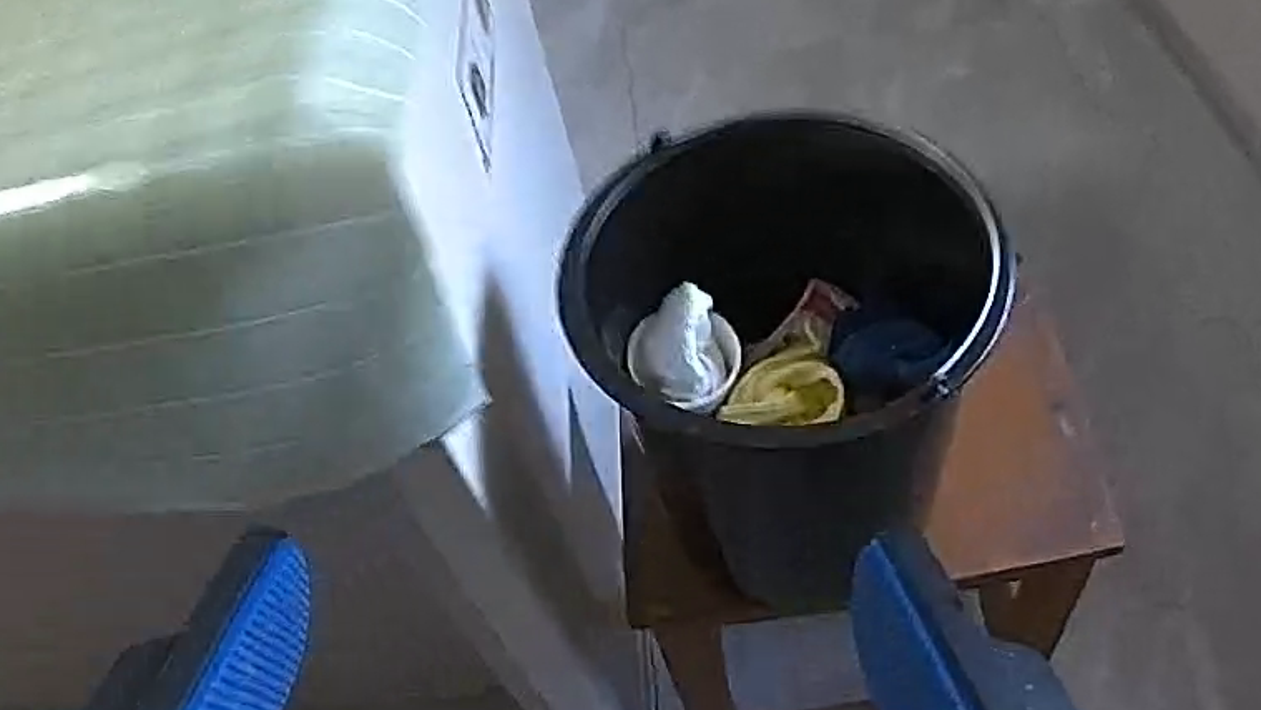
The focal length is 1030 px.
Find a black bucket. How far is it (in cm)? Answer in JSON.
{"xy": [789, 351], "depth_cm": 63.1}
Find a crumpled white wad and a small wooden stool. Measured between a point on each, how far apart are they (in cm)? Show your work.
Crumpled white wad: pixel (686, 346), depth ≈ 57.7 cm
Small wooden stool: pixel (1030, 484), depth ≈ 64.9 cm
Offset in the image plane ≈ 27.2 cm
Depth offset = 64.9 - 57.7 = 7.2 cm
Straight-line distance = sqrt(offset in the image plane^2 + depth offset^2) = sqrt(27.2^2 + 7.2^2) = 28.1 cm
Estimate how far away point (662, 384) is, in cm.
58.0
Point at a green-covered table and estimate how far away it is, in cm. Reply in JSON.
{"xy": [17, 168], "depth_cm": 37.3}
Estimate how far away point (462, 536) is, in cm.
55.3
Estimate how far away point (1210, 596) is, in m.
0.935
